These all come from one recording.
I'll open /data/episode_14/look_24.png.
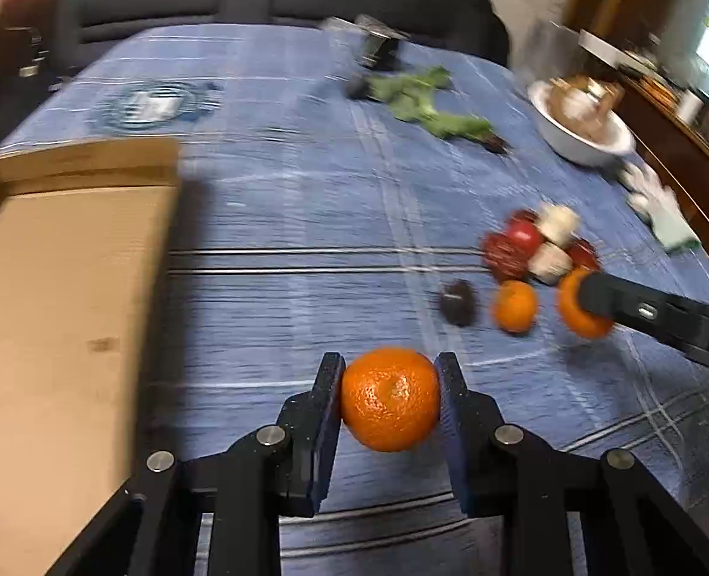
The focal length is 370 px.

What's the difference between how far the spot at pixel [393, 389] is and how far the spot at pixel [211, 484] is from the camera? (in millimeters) 37 mm
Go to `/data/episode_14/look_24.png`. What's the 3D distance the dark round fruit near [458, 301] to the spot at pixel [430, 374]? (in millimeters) 101 mm
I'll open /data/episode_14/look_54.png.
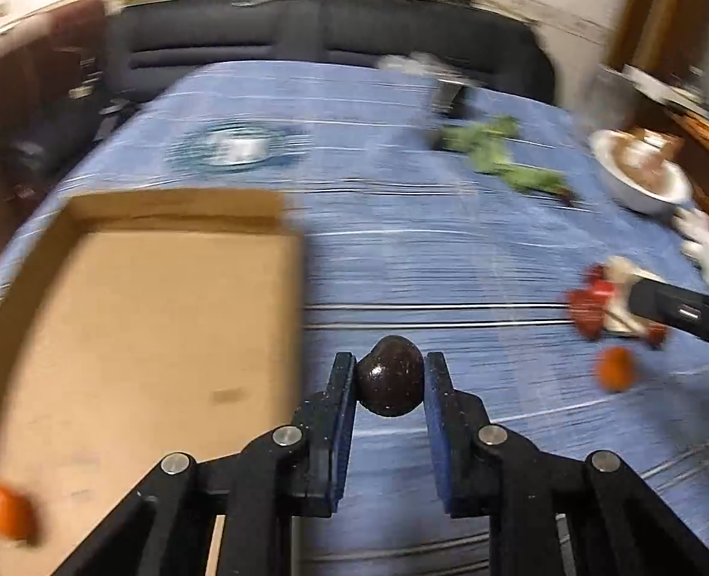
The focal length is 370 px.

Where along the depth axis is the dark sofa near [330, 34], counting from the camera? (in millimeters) 1059 mm
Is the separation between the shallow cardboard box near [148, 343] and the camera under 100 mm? no
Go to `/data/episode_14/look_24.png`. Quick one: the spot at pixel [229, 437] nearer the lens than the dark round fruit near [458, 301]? yes
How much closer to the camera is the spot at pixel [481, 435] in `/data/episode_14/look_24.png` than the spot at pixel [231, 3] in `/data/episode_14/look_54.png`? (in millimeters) 924 mm
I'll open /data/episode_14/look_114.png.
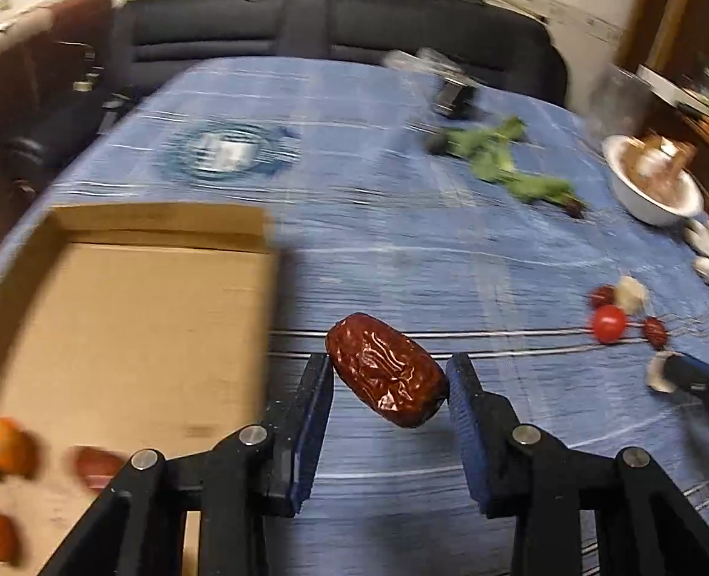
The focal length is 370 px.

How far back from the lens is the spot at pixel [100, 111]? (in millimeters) 1002 mm
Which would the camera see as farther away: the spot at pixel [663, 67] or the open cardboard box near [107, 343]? the spot at pixel [663, 67]
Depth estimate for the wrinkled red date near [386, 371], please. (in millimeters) 112 mm
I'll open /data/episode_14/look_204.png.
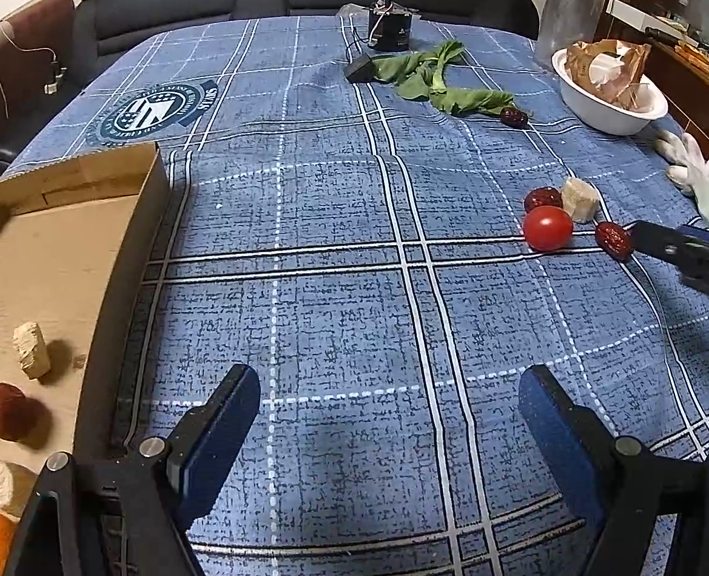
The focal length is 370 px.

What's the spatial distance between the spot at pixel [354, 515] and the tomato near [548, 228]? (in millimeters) 186 mm
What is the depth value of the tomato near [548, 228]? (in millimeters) 199 mm
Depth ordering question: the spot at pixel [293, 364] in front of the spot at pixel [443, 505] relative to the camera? no
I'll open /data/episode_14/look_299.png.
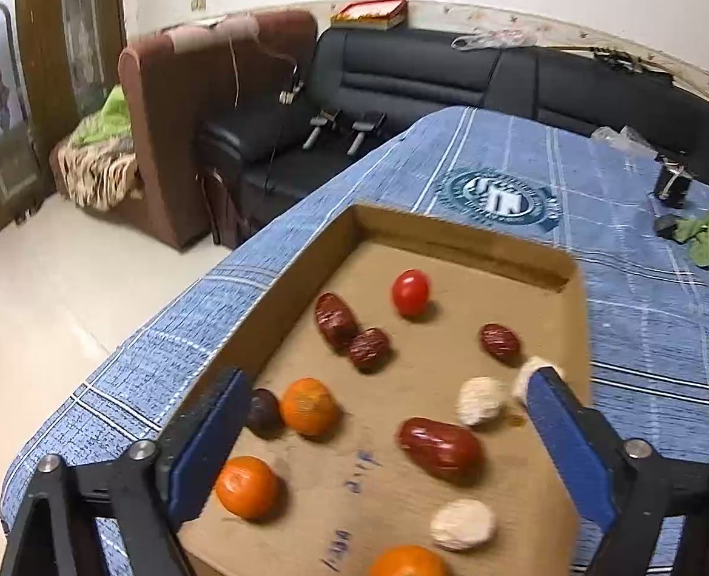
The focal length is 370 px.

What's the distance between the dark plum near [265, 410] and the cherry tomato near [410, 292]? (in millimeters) 124 mm
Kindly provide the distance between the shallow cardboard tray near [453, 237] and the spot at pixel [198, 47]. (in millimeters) 1331 mm
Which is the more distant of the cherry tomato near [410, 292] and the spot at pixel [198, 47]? the spot at pixel [198, 47]
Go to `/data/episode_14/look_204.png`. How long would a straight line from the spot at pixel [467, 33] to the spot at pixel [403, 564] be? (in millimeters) 655 mm
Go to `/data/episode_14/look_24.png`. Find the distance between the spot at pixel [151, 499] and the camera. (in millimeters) 58 mm
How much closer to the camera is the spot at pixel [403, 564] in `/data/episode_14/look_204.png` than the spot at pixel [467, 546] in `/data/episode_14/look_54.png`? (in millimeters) 32 mm
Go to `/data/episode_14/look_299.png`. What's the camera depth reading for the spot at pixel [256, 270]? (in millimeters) 303 mm
